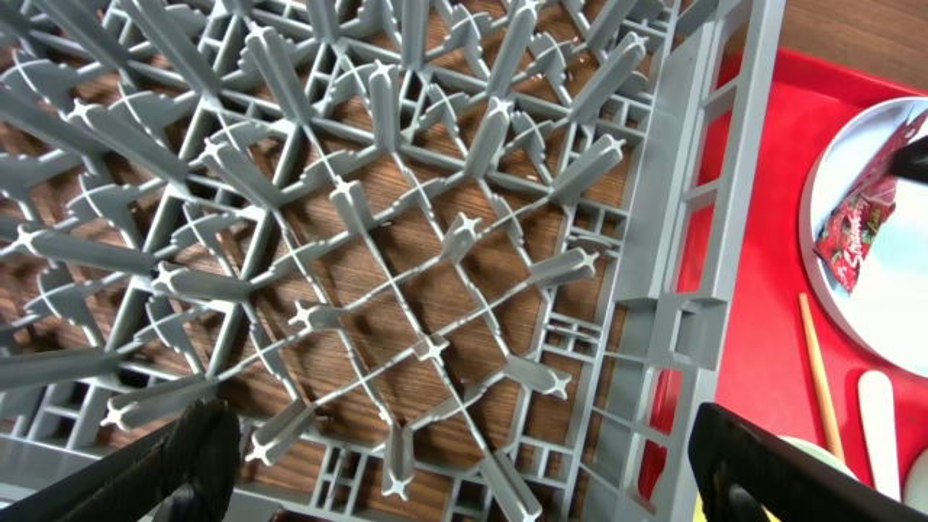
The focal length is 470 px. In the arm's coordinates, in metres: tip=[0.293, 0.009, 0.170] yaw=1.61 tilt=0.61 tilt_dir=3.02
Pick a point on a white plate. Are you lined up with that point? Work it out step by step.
White plate: at (880, 313)
Going straight down, the gripper lands at: (427, 365)
Offset right in the image: about 0.295 m
Offset up in the image: about 0.032 m
Image right, in the arm's axes = (cos(yaw), sin(yaw)) = (cos(1.61), sin(1.61)) = (-0.039, 0.999)
Image up, in the arm's axes = (-sin(yaw), cos(yaw)) = (-0.999, -0.039)
Move = offset right * image right + offset up * image up = 0.295 * (-0.039, 0.999) + 0.032 * (-0.999, -0.039) = (-0.043, 0.293) m
New position = tip + move = (0.293, 0.009) + (-0.043, 0.293) = (0.250, 0.302) m
Length of the move = sqrt((-0.043)^2 + 0.293^2) = 0.296 m
Lined up (within 0.02 m)? 0.296 >= 0.02, so no
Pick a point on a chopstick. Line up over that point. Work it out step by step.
Chopstick: at (819, 377)
Going straight down, the gripper lands at: (427, 365)
Offset right in the image: about 0.248 m
Offset up in the image: about -0.009 m
Image right, in the arm's axes = (cos(yaw), sin(yaw)) = (cos(1.61), sin(1.61)) = (-0.039, 0.999)
Image up, in the arm's axes = (-sin(yaw), cos(yaw)) = (-0.999, -0.039)
Move = offset right * image right + offset up * image up = 0.248 * (-0.039, 0.999) + (-0.009) * (-0.999, -0.039) = (-0.001, 0.248) m
New position = tip + move = (0.293, 0.009) + (-0.001, 0.248) = (0.292, 0.257) m
Length of the move = sqrt((-0.001)^2 + 0.248^2) = 0.248 m
Already lined up (within 0.02 m)? 0.248 >= 0.02, so no
